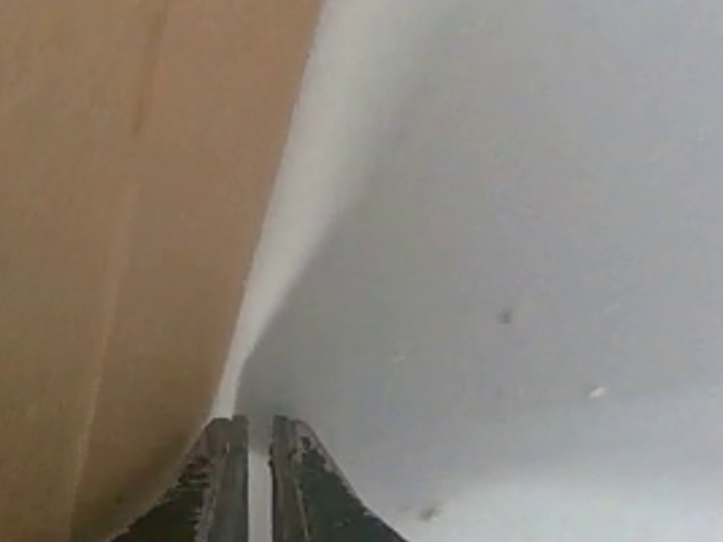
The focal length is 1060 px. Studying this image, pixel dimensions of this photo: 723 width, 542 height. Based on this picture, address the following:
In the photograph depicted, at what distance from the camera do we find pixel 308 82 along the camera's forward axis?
13.8 centimetres

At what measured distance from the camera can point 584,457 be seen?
144mm

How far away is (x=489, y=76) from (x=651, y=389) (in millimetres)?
45

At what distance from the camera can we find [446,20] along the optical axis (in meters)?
0.130

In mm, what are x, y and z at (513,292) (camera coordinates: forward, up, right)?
(139, -3, 19)

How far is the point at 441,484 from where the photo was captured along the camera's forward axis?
153mm

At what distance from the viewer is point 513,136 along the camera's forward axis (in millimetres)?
132

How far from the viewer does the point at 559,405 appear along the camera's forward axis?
5.61 inches

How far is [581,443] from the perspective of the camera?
0.470ft

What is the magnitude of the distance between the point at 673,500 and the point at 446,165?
53 millimetres

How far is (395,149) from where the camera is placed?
138 mm

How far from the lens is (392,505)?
15.8 centimetres

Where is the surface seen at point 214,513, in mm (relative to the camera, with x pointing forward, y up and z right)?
(110, -25, -16)

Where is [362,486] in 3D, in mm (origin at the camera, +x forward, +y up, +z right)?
(159, -32, 0)
